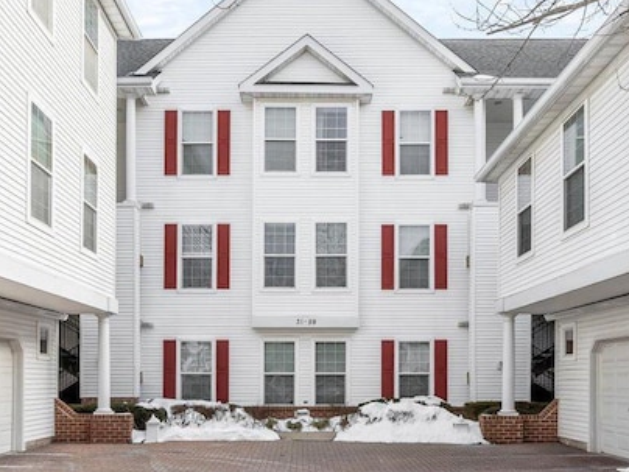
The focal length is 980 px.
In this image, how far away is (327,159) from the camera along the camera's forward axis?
2483 centimetres

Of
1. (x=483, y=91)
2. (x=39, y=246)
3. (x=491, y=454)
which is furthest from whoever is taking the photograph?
(x=483, y=91)

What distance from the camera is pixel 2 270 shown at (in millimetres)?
13277

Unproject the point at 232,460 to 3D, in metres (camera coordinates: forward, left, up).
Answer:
(17.64, 1.47, -4.01)

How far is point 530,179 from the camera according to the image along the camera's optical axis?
20.7m

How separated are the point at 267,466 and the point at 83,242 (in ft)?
18.3

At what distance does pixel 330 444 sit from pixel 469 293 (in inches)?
226

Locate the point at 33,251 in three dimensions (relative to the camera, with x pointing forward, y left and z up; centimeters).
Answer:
(1509, 435, -24)

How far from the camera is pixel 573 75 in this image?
611 inches

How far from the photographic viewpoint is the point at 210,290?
24.6 metres

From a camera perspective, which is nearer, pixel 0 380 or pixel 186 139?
pixel 0 380

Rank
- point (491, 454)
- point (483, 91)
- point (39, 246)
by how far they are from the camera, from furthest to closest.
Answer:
point (483, 91), point (491, 454), point (39, 246)

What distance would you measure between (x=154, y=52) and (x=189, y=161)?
5.24 metres

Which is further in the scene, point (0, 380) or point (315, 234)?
point (315, 234)

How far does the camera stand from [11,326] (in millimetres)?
17958

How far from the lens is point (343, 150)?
81.6 ft

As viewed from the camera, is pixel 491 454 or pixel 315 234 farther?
pixel 315 234

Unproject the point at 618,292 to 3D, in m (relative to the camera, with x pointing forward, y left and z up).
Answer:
(17.08, -5.24, -0.96)

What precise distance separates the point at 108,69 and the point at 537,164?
937 centimetres

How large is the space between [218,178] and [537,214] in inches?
337

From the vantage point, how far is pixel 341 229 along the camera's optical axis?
80.8 feet

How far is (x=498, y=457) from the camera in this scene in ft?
60.5

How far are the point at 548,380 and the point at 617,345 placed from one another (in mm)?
7094
